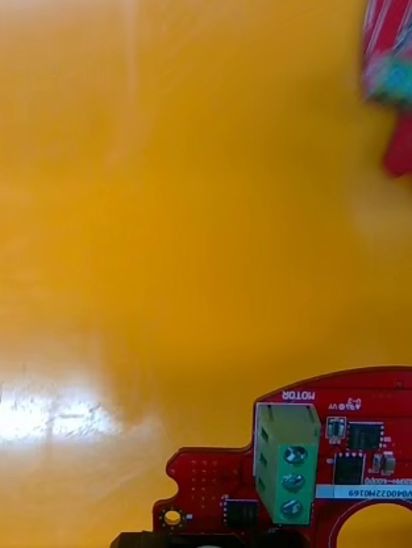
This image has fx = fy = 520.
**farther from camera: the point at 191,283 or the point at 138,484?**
The more distant is the point at 138,484.

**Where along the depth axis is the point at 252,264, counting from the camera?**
Around 153 millimeters.

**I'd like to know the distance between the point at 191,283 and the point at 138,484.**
~82 millimeters

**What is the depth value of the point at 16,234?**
Its depth is about 146 millimeters.

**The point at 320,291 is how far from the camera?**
Approximately 157 millimeters.

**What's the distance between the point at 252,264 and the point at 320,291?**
23 millimeters

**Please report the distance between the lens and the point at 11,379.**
Close to 164 millimeters.

